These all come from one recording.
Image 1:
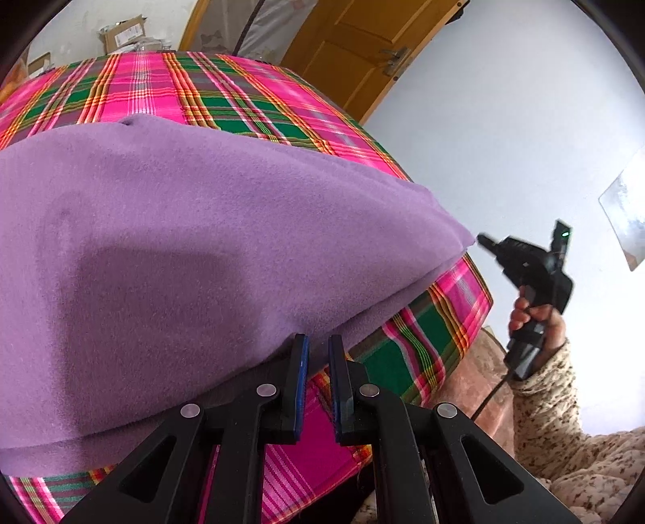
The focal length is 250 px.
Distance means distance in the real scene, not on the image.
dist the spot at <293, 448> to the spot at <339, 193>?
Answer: That's roughly 15.9 centimetres.
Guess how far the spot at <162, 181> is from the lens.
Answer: 9.9 centimetres from the camera.
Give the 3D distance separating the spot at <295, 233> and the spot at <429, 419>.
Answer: Approximately 11.8 centimetres.
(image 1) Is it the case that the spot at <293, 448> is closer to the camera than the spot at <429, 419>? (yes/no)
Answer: No
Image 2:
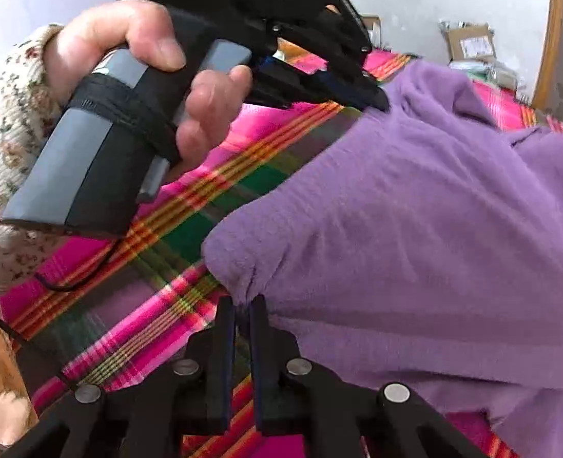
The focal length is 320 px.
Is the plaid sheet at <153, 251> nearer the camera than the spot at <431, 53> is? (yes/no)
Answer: Yes
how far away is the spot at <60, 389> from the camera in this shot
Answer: 12.4 centimetres or so.
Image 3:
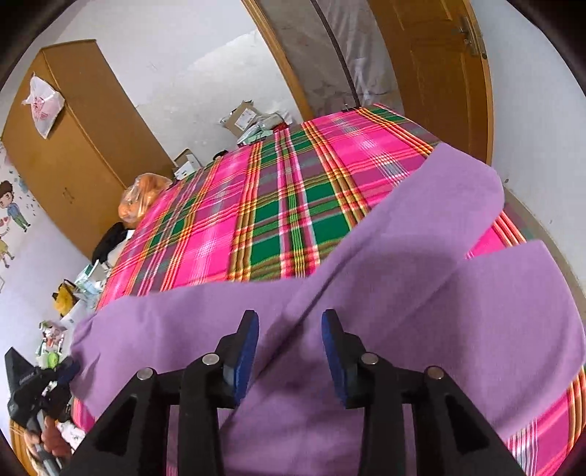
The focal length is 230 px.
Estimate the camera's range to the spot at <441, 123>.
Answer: I'd estimate 92.1 centimetres.
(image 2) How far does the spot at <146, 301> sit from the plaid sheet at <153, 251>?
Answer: I get 3.9 centimetres.
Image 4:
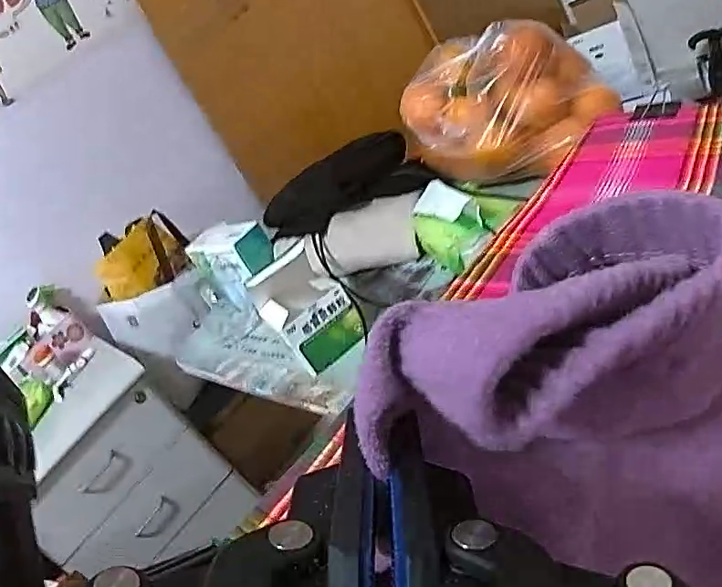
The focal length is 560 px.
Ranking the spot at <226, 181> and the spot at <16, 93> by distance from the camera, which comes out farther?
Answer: The spot at <226, 181> sits farther back.
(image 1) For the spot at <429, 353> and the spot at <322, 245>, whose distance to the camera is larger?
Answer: The spot at <429, 353> is farther.
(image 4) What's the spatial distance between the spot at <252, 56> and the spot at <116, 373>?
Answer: It comes to 74.5 centimetres.
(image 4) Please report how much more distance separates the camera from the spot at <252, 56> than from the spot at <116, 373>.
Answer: Depth difference is 20.5 centimetres.
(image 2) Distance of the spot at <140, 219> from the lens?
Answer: Close to 21.8 centimetres.
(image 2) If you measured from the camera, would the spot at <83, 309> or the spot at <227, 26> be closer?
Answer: The spot at <227, 26> is the nearer one.
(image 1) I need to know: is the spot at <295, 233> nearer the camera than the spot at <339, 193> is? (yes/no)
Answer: Yes
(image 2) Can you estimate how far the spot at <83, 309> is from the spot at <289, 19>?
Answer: It's about 20.2 centimetres.
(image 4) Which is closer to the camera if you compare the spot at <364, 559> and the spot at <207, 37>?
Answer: It looks like the spot at <364, 559> is nearer.
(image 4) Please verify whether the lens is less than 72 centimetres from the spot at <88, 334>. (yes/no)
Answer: No
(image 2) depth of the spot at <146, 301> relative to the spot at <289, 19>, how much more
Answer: The spot at <146, 301> sits 3.9 centimetres further back.
